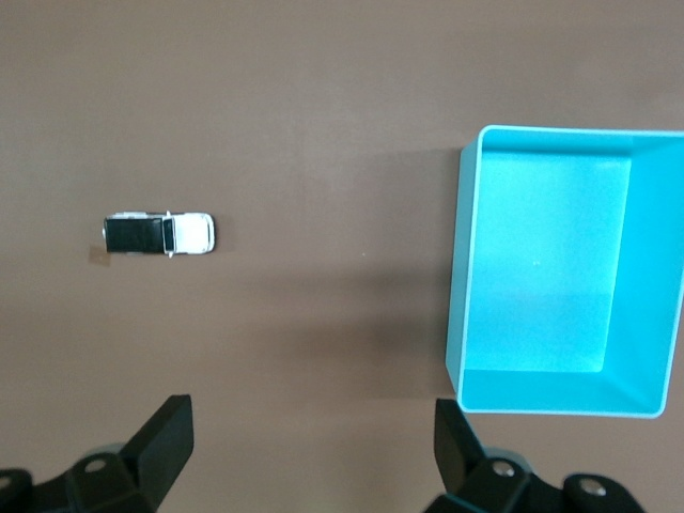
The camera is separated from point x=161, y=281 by 56 cm.
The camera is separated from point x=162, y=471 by 13 cm.
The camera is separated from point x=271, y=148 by 53 cm.
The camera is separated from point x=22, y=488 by 10 cm.
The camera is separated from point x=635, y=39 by 51 cm.
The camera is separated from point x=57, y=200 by 54 cm.
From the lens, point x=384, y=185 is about 53 cm away.
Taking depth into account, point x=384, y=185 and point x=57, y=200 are 43 cm apart.
